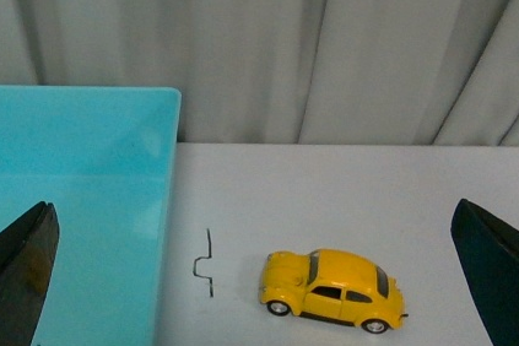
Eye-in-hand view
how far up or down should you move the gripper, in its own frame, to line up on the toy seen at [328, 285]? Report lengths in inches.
8.5 in down.
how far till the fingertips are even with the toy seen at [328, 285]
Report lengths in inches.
6.2 in.
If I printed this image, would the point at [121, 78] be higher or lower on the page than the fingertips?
Higher.
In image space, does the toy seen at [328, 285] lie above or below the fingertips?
Below.
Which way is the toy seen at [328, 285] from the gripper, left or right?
Right.
